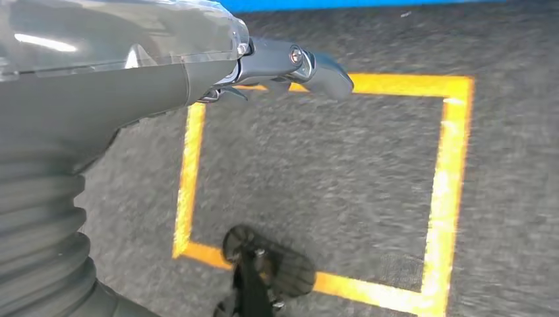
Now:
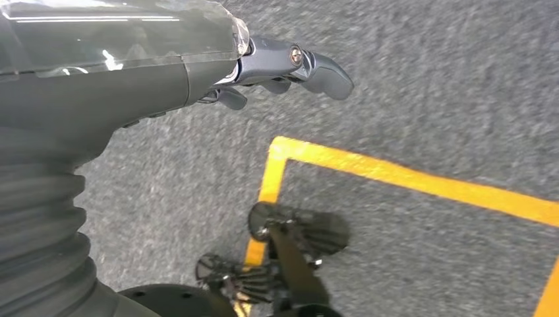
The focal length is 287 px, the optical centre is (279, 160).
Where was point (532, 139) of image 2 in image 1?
out of view
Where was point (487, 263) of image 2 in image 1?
out of view
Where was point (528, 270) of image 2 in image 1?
out of view
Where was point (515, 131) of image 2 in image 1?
[554, 226]
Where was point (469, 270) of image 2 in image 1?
out of view
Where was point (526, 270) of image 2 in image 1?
out of view
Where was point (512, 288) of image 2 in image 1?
out of view
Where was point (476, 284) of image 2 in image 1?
out of view
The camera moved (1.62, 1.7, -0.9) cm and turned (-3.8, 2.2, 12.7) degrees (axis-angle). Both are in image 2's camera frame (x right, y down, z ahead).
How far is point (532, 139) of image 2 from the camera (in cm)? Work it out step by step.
In image 1: out of view, so can't triangulate
Depth by eye ~ 30.3 cm
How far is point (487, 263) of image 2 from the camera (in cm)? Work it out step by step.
In image 1: out of view, so can't triangulate
Depth by eye ~ 32.3 cm
